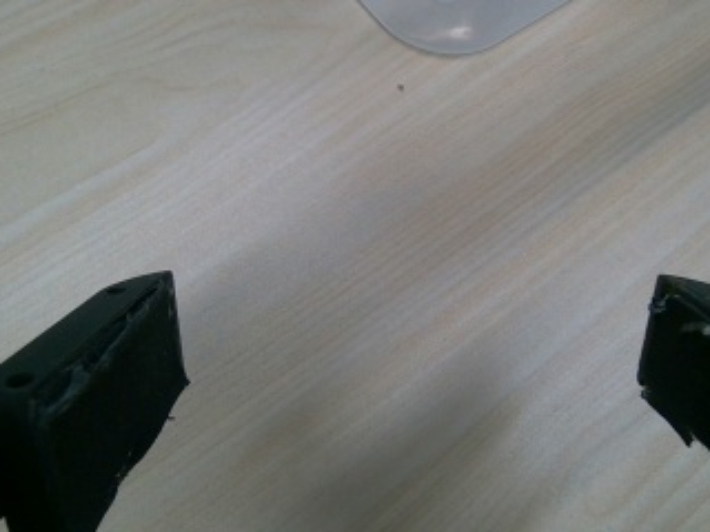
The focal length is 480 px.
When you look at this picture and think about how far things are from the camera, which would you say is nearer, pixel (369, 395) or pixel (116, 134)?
Pixel (369, 395) is nearer the lens.
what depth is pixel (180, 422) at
The camera is 12.8 centimeters from pixel (180, 422).
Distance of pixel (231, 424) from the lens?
About 12.9 centimeters from the camera.
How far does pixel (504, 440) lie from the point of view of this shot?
12.9 centimeters from the camera.
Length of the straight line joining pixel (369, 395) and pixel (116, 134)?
That's roughly 11.3 centimeters.
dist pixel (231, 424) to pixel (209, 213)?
Looks like 6.2 centimeters.
